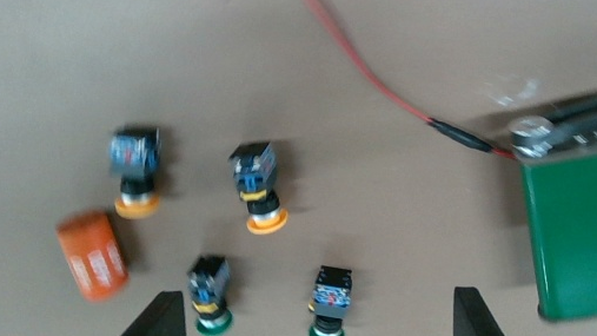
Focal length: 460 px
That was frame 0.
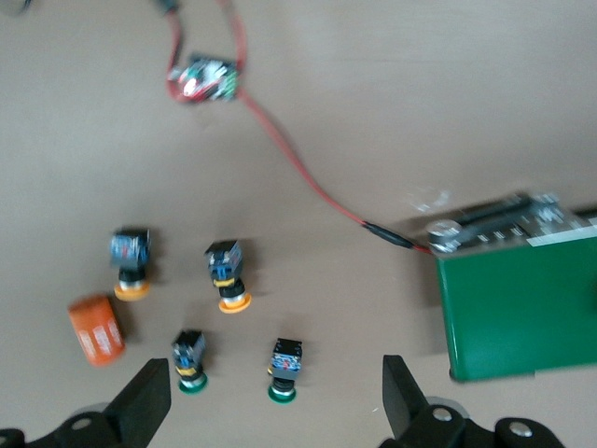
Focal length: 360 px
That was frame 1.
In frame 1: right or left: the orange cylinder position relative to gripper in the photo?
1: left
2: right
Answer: 1
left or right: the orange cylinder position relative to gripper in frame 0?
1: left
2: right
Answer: 1
